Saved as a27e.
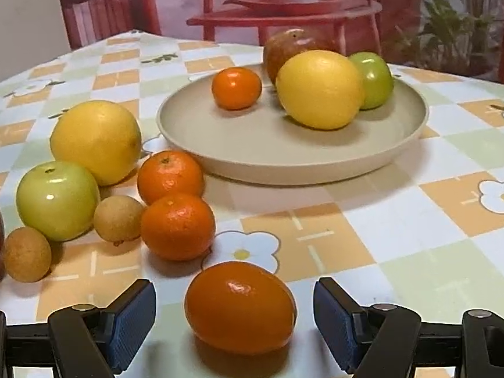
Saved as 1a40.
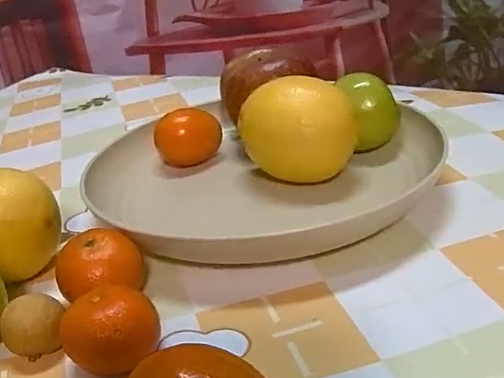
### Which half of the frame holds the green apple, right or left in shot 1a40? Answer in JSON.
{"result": "right"}

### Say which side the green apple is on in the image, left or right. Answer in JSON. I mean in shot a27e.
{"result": "left"}

